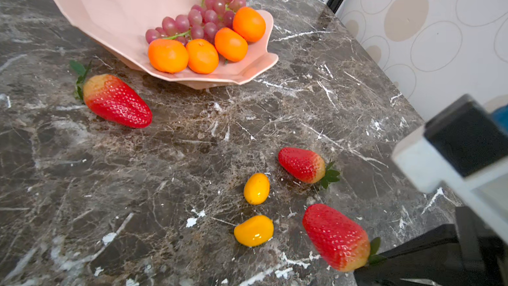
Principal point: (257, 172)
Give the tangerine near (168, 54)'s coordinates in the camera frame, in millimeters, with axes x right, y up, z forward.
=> [-97, 124, 244]
